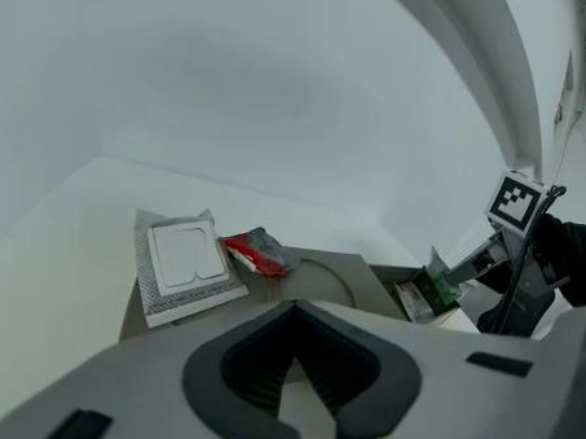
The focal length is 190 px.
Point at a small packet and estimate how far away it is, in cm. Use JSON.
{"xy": [247, 249], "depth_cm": 14.9}
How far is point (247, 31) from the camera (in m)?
0.28
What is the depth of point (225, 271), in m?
0.14
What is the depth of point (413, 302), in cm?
28.3
